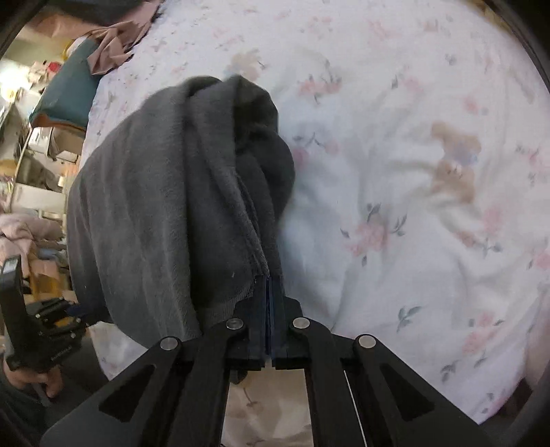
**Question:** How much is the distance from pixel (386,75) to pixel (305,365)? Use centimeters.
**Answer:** Somewhere around 21.4 centimetres.

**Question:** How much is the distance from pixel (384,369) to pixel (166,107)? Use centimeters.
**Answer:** Somewhere around 16.9 centimetres.

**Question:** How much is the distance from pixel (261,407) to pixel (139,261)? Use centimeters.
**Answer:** Somewhere around 16.3 centimetres.

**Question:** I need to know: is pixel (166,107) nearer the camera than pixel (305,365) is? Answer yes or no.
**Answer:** No.

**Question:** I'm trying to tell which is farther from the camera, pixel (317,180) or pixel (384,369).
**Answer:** Looks like pixel (317,180).

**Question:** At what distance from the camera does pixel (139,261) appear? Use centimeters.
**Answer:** Roughly 12.5 centimetres from the viewpoint.

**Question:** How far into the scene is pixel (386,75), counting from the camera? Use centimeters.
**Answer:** It's roughly 12.6 centimetres from the lens.

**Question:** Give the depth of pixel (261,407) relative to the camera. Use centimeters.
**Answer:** It's roughly 14.1 centimetres from the lens.

